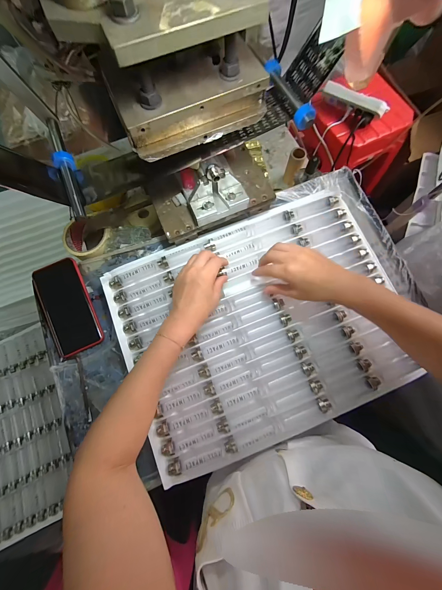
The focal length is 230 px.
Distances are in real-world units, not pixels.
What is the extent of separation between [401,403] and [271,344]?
1.511ft

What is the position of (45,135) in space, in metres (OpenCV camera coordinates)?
(-0.714, -0.647, 0.942)

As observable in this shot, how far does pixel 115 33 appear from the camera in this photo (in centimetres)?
18.6

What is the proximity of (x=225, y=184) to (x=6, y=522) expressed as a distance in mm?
860

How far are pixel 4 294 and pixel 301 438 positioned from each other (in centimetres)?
92.8

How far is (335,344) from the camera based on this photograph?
37.5 cm

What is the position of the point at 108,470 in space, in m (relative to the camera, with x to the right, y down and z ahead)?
(-0.118, 0.183, 0.242)

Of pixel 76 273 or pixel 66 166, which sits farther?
pixel 76 273

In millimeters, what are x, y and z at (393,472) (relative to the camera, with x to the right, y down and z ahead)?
(174, 179, 234)

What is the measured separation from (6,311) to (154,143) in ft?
2.583

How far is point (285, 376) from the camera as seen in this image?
0.359 metres

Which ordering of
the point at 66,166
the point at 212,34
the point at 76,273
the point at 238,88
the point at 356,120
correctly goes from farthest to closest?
the point at 356,120 > the point at 76,273 > the point at 66,166 > the point at 238,88 > the point at 212,34

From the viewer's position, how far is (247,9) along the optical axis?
0.194 m

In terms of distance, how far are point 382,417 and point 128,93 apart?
2.803ft

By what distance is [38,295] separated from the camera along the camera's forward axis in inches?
15.66

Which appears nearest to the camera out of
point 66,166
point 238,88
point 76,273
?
point 238,88

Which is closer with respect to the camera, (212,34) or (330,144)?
(212,34)

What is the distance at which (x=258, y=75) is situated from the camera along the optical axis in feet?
0.857

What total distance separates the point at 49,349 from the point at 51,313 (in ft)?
0.199

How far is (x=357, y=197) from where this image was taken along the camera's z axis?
44.7 centimetres

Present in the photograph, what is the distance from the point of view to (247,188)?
40.2 centimetres

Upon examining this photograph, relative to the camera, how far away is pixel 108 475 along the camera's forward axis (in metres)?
0.238

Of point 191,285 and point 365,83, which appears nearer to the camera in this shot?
point 191,285
